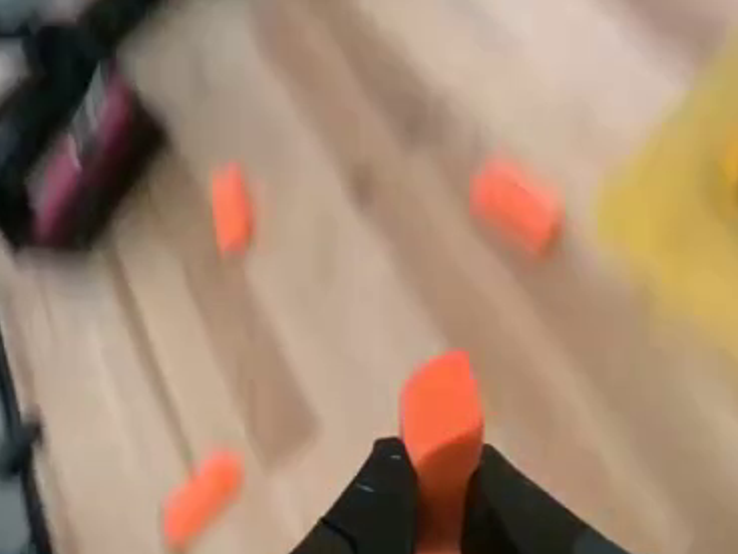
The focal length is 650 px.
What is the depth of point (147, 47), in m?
0.540
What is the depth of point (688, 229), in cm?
30.3
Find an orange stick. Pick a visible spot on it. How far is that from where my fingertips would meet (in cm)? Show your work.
Where the fingertips would meet: pixel (437, 469), depth ~ 10.9 cm
Orange stick: pixel (201, 498), depth ~ 39.4 cm
Forward = object depth - fingertip depth = 39.4 - 10.9 = 28.5 cm
Right of the fingertips ~ -11.5 cm
Down from the fingertips ~ 6.7 cm
Total distance = sqrt(forward**2 + right**2 + down**2) = sqrt(28.5**2 + (-11.5)**2 + 6.7**2) = 31.5 cm
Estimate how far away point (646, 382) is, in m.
0.298
